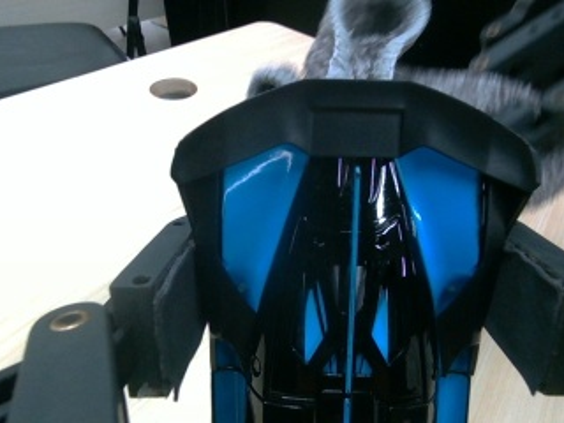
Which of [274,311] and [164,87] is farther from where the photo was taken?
[164,87]

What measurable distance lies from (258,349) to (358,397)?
0.070 ft

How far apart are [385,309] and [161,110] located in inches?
14.36

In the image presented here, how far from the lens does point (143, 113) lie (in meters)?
0.378

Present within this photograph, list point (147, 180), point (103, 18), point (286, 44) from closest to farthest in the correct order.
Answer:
point (147, 180) → point (286, 44) → point (103, 18)

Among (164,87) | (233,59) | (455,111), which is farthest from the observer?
(233,59)

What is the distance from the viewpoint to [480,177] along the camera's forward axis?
6.8cm

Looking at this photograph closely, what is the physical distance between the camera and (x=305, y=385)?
7.4 cm

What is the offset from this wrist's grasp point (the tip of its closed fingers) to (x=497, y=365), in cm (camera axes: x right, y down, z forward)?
(11.3, 8.4, 10.7)

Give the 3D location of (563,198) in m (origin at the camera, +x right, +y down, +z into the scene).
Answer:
(0.263, -0.012, 0.342)

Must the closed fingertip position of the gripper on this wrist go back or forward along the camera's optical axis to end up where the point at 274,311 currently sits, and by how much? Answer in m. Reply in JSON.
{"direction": "back", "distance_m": 0.039}

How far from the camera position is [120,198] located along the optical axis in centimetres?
29.5

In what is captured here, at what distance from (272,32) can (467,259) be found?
564 mm

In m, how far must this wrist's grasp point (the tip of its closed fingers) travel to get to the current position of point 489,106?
0.068

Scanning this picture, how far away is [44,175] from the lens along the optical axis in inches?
12.04

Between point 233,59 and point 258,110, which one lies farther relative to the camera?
point 233,59

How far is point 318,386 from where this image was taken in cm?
7.4

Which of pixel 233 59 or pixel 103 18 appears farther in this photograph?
pixel 103 18

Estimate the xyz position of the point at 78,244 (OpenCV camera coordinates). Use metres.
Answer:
(-0.135, 0.022, 0.261)

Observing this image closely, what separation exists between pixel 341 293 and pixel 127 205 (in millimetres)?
253

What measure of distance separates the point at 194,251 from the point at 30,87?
980 mm

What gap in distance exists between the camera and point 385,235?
0.224 feet

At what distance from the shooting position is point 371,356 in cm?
7.2

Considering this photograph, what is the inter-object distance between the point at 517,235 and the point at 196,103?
37.3 cm

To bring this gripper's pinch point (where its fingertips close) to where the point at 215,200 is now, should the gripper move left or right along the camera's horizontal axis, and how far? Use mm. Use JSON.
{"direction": "left", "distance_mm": 29}

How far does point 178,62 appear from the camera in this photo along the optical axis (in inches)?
18.19

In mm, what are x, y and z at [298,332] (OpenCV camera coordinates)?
(3, 23, 73)
